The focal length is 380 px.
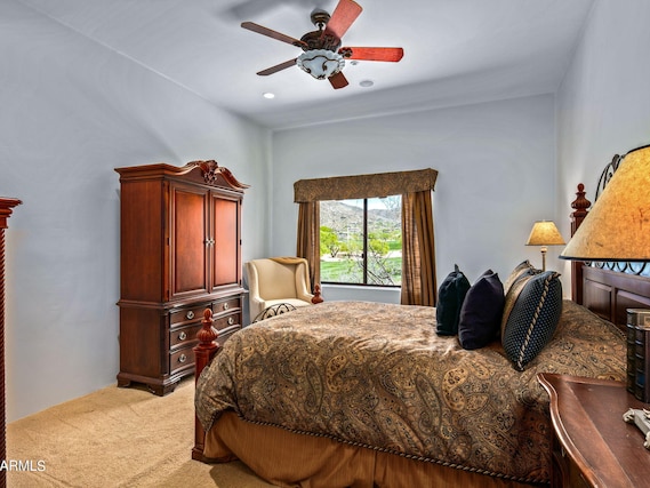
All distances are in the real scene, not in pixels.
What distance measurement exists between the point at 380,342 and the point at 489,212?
125 inches

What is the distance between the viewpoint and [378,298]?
193 inches

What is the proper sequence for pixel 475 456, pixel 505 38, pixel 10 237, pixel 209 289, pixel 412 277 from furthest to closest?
pixel 412 277 > pixel 209 289 > pixel 505 38 > pixel 10 237 > pixel 475 456

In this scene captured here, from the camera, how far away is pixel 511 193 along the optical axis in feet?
14.2

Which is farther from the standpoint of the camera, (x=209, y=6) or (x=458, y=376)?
(x=209, y=6)

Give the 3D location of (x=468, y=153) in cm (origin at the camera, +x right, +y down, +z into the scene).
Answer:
(171, -107, 449)

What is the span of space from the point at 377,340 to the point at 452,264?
297 cm

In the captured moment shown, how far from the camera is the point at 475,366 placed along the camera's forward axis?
1570 millimetres

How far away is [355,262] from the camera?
17.0 feet

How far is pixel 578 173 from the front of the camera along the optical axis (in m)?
3.12

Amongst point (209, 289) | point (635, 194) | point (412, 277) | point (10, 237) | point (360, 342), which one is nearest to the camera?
point (635, 194)

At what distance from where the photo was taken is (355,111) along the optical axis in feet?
15.7

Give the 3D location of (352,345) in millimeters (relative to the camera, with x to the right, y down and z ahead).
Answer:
(133, 489, 1829)

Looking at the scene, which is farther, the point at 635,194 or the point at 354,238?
the point at 354,238

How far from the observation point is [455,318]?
2.06 m

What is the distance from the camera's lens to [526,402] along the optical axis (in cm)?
141

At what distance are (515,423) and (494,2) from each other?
2.71m

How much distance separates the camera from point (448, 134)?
4.59 metres

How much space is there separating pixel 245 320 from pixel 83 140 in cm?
273

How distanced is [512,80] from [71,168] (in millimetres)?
4143

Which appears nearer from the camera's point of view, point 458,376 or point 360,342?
point 458,376

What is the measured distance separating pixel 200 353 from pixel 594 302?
2333 millimetres

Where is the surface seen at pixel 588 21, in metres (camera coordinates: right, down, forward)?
(1.95, -1.65, 2.79)
